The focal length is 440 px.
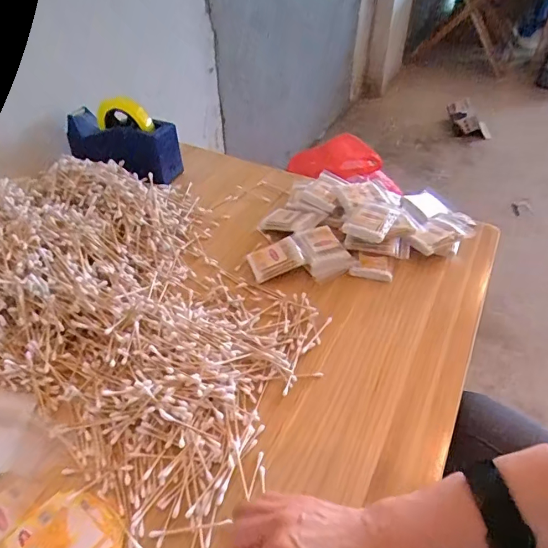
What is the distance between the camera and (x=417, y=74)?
5.771ft

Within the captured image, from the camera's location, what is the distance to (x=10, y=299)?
51.9cm

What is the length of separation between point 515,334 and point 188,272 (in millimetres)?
1026

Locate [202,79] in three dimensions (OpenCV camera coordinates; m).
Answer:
(-0.214, -0.578, 1.307)

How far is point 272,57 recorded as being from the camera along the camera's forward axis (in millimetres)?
1543

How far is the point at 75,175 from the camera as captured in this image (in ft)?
2.200

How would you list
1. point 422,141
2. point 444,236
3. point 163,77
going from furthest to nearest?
point 422,141, point 163,77, point 444,236

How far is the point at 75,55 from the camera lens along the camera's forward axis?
1.332m

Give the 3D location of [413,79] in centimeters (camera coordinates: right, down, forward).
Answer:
(54.9, -76.3, 172.5)

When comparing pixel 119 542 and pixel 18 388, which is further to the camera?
pixel 18 388

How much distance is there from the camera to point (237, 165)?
0.847m

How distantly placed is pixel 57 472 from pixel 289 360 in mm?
270

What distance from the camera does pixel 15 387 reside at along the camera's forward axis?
48.4 centimetres

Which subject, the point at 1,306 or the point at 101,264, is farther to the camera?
the point at 101,264

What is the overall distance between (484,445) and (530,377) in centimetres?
83.0

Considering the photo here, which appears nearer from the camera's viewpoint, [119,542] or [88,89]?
[119,542]

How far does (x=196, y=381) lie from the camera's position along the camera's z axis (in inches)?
18.32

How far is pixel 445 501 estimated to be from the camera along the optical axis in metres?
0.321

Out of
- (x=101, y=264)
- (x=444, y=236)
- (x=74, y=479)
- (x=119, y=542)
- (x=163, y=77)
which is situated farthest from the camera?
(x=163, y=77)

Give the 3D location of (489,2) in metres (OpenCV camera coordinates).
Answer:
(1.032, -1.303, 2.106)

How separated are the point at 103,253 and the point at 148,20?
36.53 inches

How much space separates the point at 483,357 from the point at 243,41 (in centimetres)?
122.0

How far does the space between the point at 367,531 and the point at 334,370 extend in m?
0.221
